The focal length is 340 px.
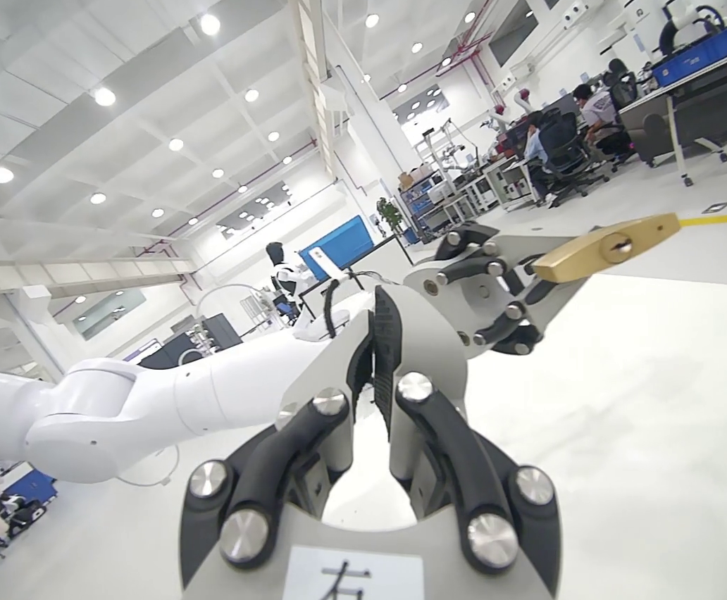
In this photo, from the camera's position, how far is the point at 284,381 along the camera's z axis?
35.5 cm

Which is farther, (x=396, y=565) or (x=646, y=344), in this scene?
(x=646, y=344)

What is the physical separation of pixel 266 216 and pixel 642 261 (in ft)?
19.03

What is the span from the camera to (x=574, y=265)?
0.525 feet

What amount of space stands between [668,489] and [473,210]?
578.4 cm

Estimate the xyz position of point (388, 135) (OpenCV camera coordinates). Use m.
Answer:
(0.383, -2.493, 5.070)

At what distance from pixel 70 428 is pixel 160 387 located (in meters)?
0.10

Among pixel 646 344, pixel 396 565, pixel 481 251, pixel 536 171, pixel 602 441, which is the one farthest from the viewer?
pixel 536 171

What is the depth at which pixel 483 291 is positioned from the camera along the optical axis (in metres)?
0.21

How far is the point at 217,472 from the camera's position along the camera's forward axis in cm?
7.3

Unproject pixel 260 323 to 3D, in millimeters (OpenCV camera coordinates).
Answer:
(-1935, 420, 6250)

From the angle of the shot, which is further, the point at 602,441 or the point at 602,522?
the point at 602,441

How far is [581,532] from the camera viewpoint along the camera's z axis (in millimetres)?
233

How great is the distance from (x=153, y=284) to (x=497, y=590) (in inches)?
288.25

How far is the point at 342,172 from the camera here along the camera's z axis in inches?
248.92

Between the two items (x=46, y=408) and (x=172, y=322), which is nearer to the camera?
(x=46, y=408)

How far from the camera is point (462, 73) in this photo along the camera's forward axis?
20.529 feet

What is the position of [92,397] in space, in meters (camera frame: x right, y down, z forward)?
(-0.307, 0.110, 0.353)

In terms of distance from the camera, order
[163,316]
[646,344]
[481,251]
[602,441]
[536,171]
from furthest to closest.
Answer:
[163,316]
[536,171]
[646,344]
[602,441]
[481,251]

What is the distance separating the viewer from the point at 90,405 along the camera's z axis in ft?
1.14

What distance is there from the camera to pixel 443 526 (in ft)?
0.21

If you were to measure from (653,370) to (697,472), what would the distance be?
0.12 m

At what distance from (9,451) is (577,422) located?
61.5 cm
